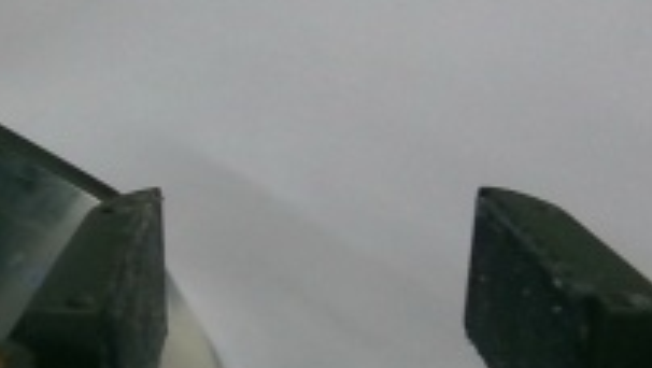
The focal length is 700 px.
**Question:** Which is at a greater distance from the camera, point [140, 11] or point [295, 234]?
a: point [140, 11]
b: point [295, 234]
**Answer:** a

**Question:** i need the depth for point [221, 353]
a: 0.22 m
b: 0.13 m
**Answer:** a

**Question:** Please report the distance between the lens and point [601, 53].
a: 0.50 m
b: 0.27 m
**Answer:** b

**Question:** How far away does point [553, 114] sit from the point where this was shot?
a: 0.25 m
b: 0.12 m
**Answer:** a

